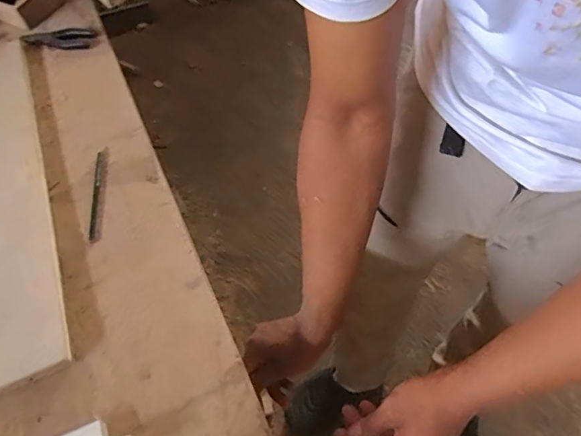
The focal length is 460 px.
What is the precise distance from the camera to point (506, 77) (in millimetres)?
406

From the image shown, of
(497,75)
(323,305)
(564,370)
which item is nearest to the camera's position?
(564,370)

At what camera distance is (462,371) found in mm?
418

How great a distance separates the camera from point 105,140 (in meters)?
0.698

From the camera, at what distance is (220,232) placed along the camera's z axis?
4.858 feet

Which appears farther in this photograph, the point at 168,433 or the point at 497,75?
the point at 168,433

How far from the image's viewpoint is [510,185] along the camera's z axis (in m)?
0.511

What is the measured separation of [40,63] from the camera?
2.725 ft

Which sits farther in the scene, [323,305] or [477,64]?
[323,305]

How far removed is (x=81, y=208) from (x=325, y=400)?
764mm

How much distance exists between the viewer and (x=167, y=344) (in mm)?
502

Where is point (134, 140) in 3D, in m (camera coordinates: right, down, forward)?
(-0.236, -0.117, 0.690)

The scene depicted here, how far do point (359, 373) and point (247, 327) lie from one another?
37.6 cm

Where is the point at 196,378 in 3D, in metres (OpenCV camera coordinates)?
(-0.098, 0.167, 0.480)

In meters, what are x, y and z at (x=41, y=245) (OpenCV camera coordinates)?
(-0.323, 0.035, 0.590)

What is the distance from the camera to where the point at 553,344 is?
369 millimetres

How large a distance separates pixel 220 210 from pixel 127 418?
43.33 inches

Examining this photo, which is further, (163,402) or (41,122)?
(41,122)

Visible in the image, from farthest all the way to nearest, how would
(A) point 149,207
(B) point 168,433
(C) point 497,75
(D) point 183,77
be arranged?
(D) point 183,77 → (A) point 149,207 → (B) point 168,433 → (C) point 497,75

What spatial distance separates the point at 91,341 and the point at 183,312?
11.1cm

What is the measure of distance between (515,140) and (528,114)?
3.3 cm

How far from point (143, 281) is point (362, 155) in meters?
0.296

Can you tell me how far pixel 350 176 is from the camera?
465 millimetres
